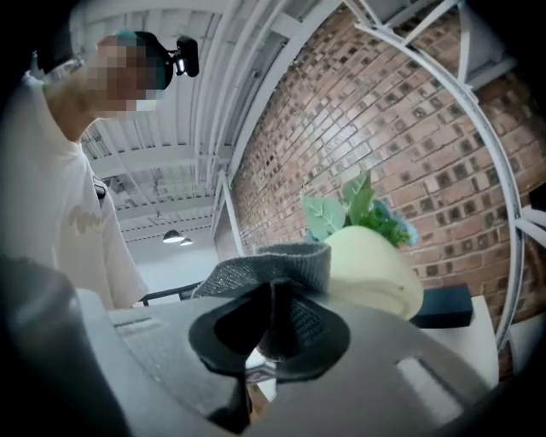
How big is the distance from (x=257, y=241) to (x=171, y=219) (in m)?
3.833

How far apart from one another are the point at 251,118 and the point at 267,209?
1.027 metres

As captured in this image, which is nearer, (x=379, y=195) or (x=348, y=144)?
(x=379, y=195)

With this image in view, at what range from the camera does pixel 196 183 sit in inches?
81.11

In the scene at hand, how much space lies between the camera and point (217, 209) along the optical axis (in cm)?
337.5

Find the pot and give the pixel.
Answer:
[380, 273]

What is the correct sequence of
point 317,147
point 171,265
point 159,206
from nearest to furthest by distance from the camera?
point 317,147 < point 159,206 < point 171,265

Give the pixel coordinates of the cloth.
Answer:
(273,266)

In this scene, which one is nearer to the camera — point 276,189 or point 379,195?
point 379,195

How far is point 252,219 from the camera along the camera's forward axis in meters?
1.541

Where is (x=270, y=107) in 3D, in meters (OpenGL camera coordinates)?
(-0.037, 0.958, -0.902)

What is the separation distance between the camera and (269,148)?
1.027 metres

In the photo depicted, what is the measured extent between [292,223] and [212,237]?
429.7 centimetres

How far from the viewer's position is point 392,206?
0.399 metres

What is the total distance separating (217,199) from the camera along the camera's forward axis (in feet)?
9.189

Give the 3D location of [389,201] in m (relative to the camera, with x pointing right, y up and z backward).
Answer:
(0.452, 0.070, -0.405)

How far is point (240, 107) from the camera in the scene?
141.9 centimetres

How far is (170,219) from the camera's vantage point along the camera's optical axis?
11.731 feet

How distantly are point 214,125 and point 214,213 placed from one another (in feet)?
9.097
